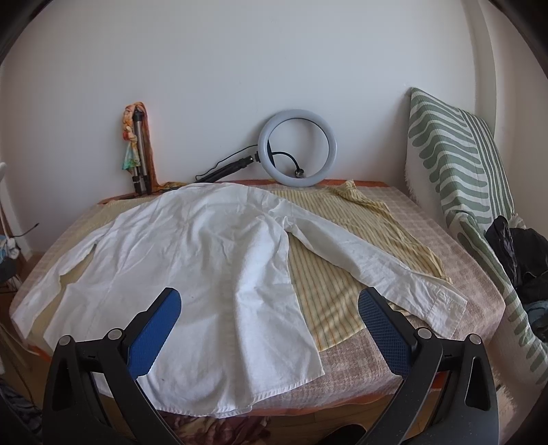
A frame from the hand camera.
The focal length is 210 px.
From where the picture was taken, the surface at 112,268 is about 31.7 cm away.
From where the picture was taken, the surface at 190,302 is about 27.5 cm away.
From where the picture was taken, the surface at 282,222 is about 41.9 cm away.
